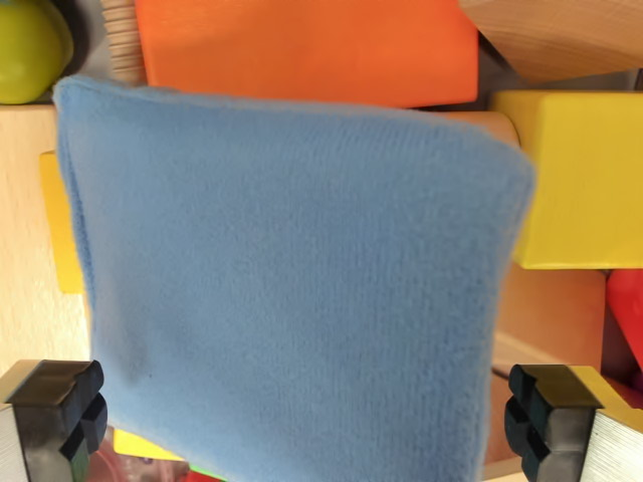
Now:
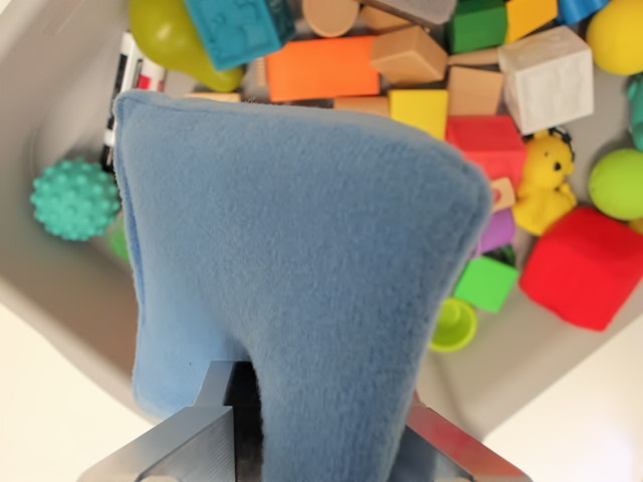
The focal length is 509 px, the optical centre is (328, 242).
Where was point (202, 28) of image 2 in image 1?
out of view
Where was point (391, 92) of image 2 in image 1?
[531, 102]
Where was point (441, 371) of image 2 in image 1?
out of view
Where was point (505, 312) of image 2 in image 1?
out of view
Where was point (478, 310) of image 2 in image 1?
out of view
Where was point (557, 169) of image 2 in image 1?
out of view
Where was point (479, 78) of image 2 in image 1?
out of view
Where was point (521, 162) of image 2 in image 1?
out of view
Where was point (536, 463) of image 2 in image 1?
out of view
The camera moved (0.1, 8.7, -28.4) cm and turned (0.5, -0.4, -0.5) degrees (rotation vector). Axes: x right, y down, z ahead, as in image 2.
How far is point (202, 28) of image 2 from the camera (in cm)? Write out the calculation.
Match in image 1: out of view, so can't triangulate
Depth by eye ≈ 36.5 cm
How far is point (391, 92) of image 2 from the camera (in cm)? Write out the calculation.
Match in image 1: (531, 102)
Lens distortion: small
With the camera's turn undone = (531, 102) rotated by (-0.5, 0.4, 0.5) degrees = (536, 108)
Parallax in x = 536 − 391 = 145 px
Pixels from centre = 536 − 328 = 208 px
Depth = (focal length × move right − pixels from centre × move ahead) ÷ parallax = (509 × 0.1 − 208 × (-28.4)) ÷ 145 = (50.9 − (-5907.2)) ÷ 145 = 5958.1 ÷ 145 = 41.1 cm
